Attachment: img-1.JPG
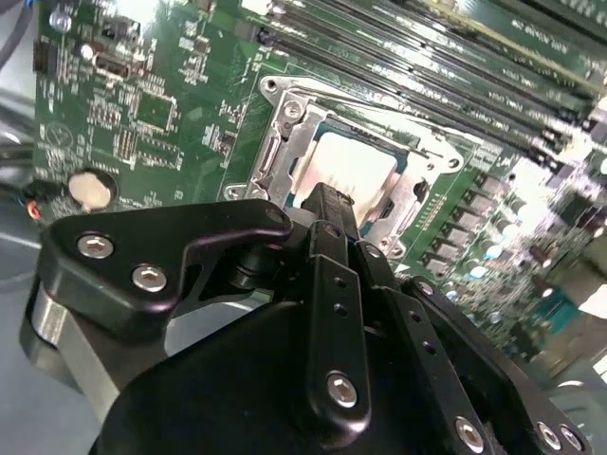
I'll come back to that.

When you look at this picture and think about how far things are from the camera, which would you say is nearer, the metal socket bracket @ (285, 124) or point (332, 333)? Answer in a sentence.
When the metal socket bracket @ (285, 124) and point (332, 333) are compared by distance to the camera, the closer is point (332, 333).
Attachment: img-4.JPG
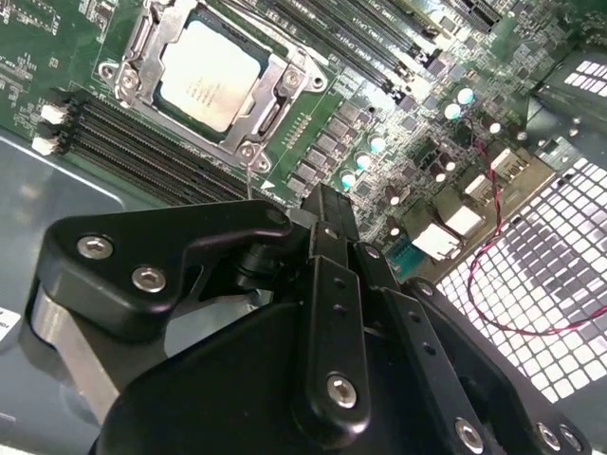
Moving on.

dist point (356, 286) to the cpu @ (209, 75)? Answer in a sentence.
Point (356, 286) and the cpu @ (209, 75) are 14.4 centimeters apart.
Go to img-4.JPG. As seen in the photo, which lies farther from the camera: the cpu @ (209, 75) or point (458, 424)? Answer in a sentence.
Between the cpu @ (209, 75) and point (458, 424), the more distant from the lens is the cpu @ (209, 75).
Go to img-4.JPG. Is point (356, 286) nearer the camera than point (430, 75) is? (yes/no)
yes
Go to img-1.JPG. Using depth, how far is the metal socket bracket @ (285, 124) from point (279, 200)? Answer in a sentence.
The vector from the metal socket bracket @ (285, 124) to point (279, 200) has a length of 3.7 centimeters.
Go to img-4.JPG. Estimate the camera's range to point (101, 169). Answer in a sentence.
From where the picture was taken, point (101, 169) is about 22.6 centimeters away.
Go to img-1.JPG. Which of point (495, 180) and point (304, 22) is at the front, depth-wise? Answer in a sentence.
For point (495, 180) versus point (304, 22), closer to the camera is point (304, 22).
